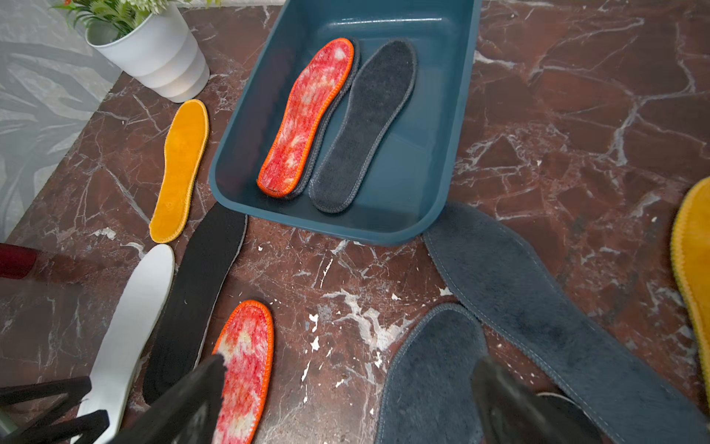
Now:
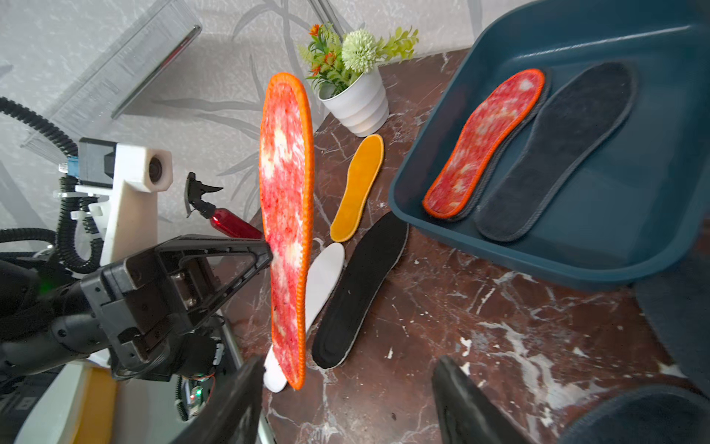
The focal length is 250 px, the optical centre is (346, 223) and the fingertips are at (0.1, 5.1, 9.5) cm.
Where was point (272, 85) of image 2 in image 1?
out of view
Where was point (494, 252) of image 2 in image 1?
[322, 231]
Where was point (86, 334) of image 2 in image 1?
out of view
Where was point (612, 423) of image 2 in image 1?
[416, 346]
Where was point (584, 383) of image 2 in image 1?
[399, 321]
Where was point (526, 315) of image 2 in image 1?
[358, 276]
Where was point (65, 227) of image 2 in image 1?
out of view
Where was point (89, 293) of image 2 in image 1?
out of view
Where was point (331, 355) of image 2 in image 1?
[171, 385]
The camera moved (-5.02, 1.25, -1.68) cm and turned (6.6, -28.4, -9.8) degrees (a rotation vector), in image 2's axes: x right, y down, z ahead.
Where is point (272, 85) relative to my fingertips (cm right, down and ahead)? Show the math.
Match in image 1: out of view, so can't triangulate
Depth: about 16.9 cm
Right of the camera: about -5.0 cm
Down from the camera: about -8.7 cm
Offset = (right, down, depth) - fingertips = (-5.0, -8.7, 16.9) - (0.1, 5.1, 9.5) = (-5.1, -13.8, 7.4) cm
Between the fingers? no
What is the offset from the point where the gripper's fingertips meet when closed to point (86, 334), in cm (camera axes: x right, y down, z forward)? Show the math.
Match in image 1: out of view, so can't triangulate
Depth: about 18.3 cm
Right of the camera: about -19.1 cm
Down from the camera: about 7.6 cm
Offset = (right, down, depth) - fingertips = (-19.1, 7.6, 18.3) - (0.1, 5.1, 9.5) = (-19.2, 2.5, 8.8) cm
Between the fingers? no
